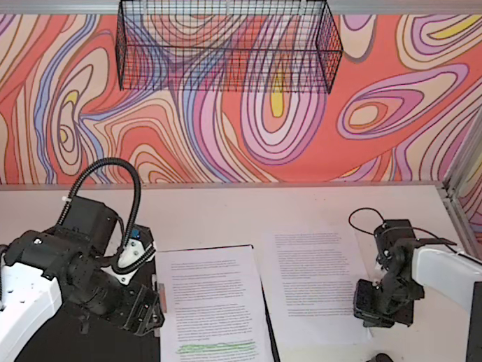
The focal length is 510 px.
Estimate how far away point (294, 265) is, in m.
1.09
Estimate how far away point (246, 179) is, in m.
1.28
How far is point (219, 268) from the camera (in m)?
1.09
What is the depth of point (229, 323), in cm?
99.8
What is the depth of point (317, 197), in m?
1.22
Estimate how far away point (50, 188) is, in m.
1.27
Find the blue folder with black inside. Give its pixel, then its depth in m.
(216, 323), 0.996 m
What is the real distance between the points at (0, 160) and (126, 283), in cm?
66.8
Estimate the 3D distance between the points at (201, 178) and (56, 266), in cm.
76.9
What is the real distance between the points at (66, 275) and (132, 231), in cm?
18.1
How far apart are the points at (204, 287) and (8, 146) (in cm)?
56.2
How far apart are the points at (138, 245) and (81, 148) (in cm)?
53.4
